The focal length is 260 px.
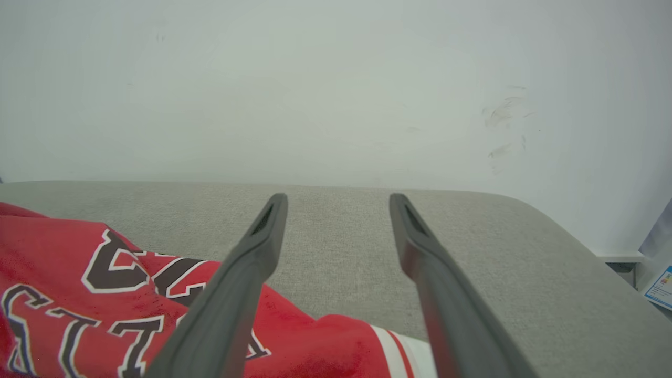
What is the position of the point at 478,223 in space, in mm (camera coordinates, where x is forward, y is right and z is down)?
(364, 204, 53)

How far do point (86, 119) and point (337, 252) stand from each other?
0.744 meters

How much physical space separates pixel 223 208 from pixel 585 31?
0.756 m

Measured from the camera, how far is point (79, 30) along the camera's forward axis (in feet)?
1.725

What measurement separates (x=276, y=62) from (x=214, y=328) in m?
0.570

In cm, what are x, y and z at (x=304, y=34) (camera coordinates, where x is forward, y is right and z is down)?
(51.3, -6.2, -30.7)

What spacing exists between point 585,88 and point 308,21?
0.604 m

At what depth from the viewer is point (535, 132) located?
1.887 feet

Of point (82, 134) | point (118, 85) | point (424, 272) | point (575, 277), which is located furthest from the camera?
point (82, 134)

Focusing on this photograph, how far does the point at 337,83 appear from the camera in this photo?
0.550m

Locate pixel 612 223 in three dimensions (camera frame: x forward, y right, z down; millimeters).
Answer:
(673, 769, 105)

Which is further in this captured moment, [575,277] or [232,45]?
[232,45]

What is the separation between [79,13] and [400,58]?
2.275ft

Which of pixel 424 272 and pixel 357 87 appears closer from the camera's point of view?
pixel 424 272

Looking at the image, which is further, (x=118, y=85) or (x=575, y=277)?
(x=118, y=85)

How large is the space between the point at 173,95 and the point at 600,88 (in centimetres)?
94.8

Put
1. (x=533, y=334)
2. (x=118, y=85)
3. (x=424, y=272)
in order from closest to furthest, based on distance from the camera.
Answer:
(x=424, y=272)
(x=533, y=334)
(x=118, y=85)

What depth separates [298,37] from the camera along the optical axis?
1.691 feet

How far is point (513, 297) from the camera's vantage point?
0.250 metres

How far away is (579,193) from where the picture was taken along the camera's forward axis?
0.636 metres

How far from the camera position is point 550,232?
0.357 meters

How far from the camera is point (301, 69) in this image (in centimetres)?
54.1

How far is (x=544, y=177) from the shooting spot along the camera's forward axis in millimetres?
622
